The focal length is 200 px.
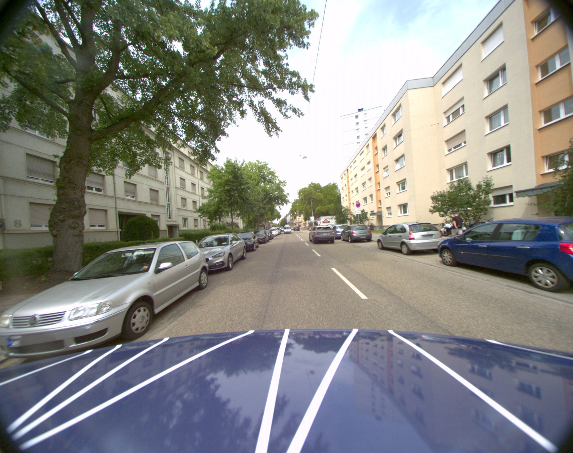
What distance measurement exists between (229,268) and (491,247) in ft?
26.3

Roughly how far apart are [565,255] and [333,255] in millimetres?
7742

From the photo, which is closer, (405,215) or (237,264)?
(237,264)

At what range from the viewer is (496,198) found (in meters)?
15.3

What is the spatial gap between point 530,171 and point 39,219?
3092cm

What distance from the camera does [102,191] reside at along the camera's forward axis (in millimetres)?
17192

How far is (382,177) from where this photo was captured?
2895cm

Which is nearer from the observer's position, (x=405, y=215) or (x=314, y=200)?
(x=405, y=215)

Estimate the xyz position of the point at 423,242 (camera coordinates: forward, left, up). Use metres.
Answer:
(8.70, -5.85, -0.60)

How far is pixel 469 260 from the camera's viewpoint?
581cm

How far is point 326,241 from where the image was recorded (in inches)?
610

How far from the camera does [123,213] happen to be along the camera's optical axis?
19.2m

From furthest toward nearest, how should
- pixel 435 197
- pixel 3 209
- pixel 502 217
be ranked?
pixel 435 197, pixel 502 217, pixel 3 209

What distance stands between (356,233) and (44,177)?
71.9ft

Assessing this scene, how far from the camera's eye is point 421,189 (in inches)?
817

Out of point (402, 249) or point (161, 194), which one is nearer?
point (402, 249)

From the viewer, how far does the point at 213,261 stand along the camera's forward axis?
7.17 m

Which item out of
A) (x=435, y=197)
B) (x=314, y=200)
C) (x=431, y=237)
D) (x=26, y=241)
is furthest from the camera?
(x=314, y=200)

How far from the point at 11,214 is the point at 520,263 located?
21.8 meters

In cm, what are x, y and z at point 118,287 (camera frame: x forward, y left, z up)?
(329, 276, -96)

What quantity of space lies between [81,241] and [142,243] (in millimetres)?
4252

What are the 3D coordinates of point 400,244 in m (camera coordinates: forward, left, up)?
(9.53, -5.37, -0.73)

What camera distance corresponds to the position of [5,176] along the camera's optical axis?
11.2 metres
